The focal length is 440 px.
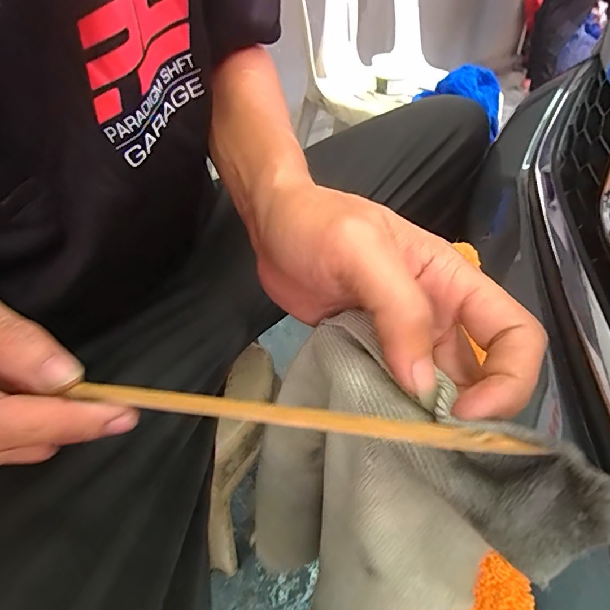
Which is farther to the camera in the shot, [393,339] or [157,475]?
[157,475]

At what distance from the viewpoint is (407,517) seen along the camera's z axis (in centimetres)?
17.6

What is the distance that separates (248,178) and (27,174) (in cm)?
13.0

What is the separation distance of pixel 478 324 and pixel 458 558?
93 mm

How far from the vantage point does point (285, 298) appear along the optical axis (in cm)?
23.4

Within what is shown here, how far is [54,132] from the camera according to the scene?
0.251 m

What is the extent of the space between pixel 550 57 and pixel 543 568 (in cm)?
227.5

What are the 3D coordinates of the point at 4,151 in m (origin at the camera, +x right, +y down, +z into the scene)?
(-0.165, -0.085, 0.244)

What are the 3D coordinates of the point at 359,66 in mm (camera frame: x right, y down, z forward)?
(131, -573, 1063)

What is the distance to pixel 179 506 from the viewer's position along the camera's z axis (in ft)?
0.741

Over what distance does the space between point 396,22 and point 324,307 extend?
3.447ft

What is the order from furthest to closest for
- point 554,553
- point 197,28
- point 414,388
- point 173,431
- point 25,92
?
1. point 173,431
2. point 197,28
3. point 25,92
4. point 414,388
5. point 554,553

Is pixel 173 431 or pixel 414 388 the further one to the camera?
pixel 173 431

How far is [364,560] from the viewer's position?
19.0 cm

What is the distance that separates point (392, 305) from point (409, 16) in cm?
110.9

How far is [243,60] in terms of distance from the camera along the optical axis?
33.4 cm

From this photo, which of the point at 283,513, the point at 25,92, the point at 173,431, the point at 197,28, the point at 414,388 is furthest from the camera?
the point at 283,513

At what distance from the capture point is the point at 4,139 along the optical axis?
0.240 meters

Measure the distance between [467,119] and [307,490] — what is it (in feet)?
1.462

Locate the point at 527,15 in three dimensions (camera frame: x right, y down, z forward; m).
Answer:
(1.142, -1.484, 2.271)

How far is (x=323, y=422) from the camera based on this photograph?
0.156 meters

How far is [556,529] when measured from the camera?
0.137 meters

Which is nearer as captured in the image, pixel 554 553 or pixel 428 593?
pixel 554 553
